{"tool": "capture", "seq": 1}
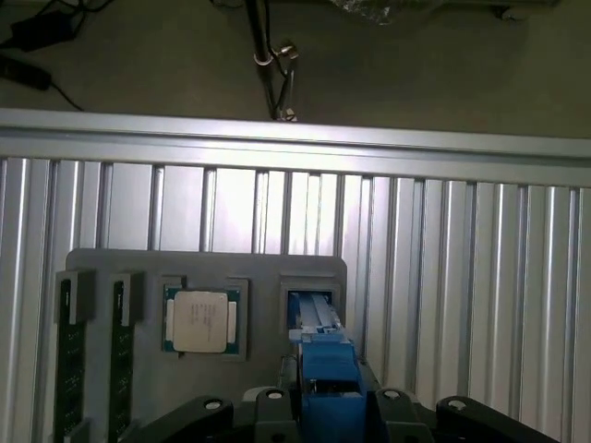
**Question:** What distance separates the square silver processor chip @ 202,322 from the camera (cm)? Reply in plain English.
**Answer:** The square silver processor chip @ 202,322 lies at roughly 24.9 cm from the camera.

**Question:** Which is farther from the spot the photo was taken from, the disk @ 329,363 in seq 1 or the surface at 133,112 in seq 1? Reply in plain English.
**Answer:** Of the disk @ 329,363 in seq 1 and the surface at 133,112 in seq 1, the one with the larger depth is the surface at 133,112 in seq 1.

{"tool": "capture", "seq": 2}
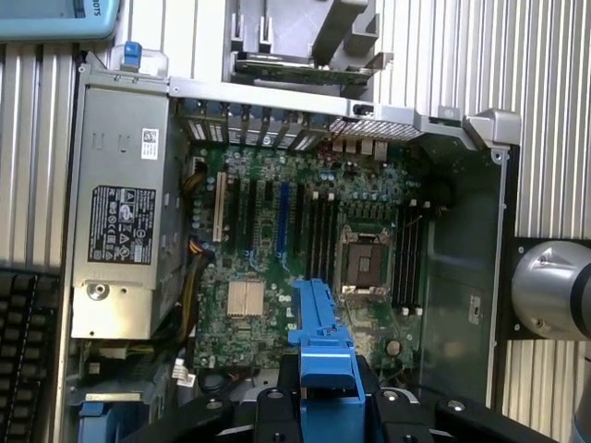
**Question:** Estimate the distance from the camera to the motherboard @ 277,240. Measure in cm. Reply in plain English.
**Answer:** The camera's distance to the motherboard @ 277,240 comes out to 47.3 cm.

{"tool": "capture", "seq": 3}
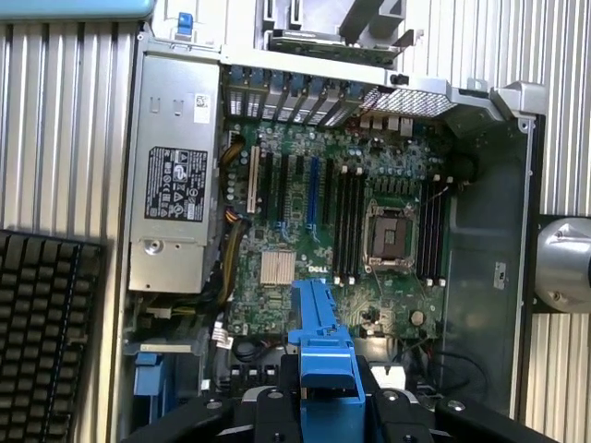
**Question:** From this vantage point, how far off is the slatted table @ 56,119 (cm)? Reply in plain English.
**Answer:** The slatted table @ 56,119 is at a depth of 46.1 cm.

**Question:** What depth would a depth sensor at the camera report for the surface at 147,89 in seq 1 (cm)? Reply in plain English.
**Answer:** The camera is separated from the surface at 147,89 in seq 1 by 110.7 cm.

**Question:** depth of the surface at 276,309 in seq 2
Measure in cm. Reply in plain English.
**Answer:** The surface at 276,309 in seq 2 appears at a camera distance of 47.6 cm.

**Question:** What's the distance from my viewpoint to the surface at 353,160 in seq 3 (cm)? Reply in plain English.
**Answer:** The surface at 353,160 in seq 3 appears at a camera distance of 50.4 cm.

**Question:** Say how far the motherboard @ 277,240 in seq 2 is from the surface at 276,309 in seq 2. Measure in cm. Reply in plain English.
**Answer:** The distance separating the motherboard @ 277,240 in seq 2 and the surface at 276,309 in seq 2 is roughly 9.0 cm.

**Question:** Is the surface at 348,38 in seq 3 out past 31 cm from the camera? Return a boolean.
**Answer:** True

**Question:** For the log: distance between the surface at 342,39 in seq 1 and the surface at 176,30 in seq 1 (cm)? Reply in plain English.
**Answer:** The straight-line distance between the surface at 342,39 in seq 1 and the surface at 176,30 in seq 1 is 51.5 cm.

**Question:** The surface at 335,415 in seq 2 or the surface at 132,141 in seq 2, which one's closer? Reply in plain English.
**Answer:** Depth-wise, of the surface at 132,141 in seq 2 and the surface at 335,415 in seq 2, the nearer is the surface at 335,415 in seq 2.

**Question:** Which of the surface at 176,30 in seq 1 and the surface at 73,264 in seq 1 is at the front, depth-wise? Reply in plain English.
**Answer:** Looking at the surface at 176,30 in seq 1 and the surface at 73,264 in seq 1, the camera sits closer to the surface at 73,264 in seq 1.

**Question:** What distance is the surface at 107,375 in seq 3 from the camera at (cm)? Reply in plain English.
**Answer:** Looking through the camera, the surface at 107,375 in seq 3 is about 47.2 cm away.

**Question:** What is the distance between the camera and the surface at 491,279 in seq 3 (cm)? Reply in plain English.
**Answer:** The distance between the lens and the surface at 491,279 in seq 3 is 43.8 cm.

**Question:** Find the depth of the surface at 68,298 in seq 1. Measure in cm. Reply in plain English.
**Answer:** As far as I can tell, the surface at 68,298 in seq 1 is 24.0 cm from the camera.

